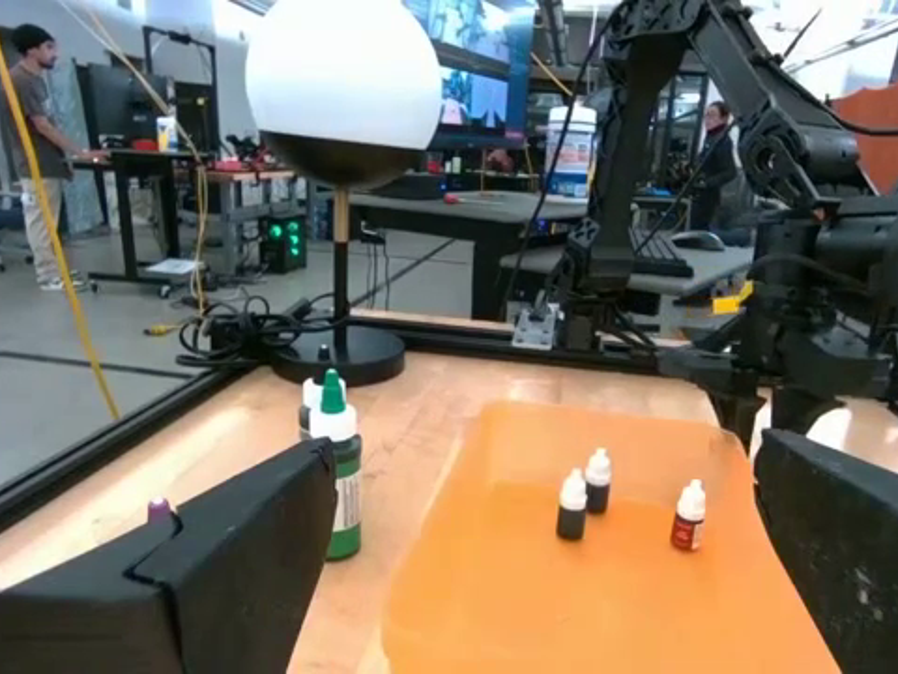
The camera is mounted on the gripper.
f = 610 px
1. If the tiny bottle seen at (569, 521) is towed to the left on screen, is it being pulled toward the green bottle seen at (333, 420)?
yes
2. Always grabbing the rightmost remaining item in view, which of the green bottle seen at (333, 420) or the tiny bottle seen at (569, 521) gets picked second?
the green bottle
